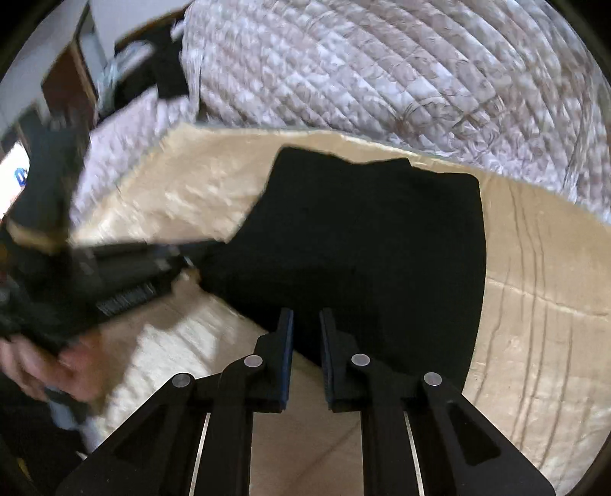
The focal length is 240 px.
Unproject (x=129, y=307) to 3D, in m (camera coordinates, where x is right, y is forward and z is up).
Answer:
(-0.078, 0.082, -0.023)

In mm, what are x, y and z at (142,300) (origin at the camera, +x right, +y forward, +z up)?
(-74, 88, -20)

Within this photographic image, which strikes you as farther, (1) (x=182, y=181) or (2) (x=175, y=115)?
(2) (x=175, y=115)

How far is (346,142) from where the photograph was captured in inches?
11.66

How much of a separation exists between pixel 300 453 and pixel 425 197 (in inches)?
8.08

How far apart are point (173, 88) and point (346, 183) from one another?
0.538 metres

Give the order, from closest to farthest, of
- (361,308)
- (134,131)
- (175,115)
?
(361,308) < (134,131) < (175,115)

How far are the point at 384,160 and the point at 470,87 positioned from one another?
0.550 feet

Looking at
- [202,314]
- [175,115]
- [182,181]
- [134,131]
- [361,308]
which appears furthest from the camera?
[175,115]

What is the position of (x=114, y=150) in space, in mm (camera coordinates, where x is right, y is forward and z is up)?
(-406, 343, 225)

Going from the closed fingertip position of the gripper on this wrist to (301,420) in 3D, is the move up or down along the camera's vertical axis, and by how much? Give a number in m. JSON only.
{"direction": "down", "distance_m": 0.059}

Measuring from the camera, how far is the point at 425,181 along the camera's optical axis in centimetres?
18.5

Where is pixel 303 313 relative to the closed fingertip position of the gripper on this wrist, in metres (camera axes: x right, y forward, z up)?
(-0.002, 0.016, 0.000)

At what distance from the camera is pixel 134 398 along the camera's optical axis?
0.422 ft

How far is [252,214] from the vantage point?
8.11 inches

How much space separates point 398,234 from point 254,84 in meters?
0.412

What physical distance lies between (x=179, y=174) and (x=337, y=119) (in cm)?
27.8

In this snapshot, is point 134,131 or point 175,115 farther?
point 175,115

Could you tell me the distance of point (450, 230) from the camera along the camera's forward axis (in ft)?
0.483

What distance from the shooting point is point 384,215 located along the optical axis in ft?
0.563

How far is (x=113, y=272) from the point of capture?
0.085 meters

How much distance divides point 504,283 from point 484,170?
16.8 centimetres

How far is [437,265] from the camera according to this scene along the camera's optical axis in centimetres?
13.7

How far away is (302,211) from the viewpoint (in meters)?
0.191

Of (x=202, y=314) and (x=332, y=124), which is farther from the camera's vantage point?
(x=332, y=124)

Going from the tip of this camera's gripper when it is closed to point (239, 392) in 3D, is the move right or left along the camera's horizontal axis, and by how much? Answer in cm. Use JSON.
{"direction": "left", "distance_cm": 2.1}

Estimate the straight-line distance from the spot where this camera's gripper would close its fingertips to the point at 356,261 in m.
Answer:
0.054
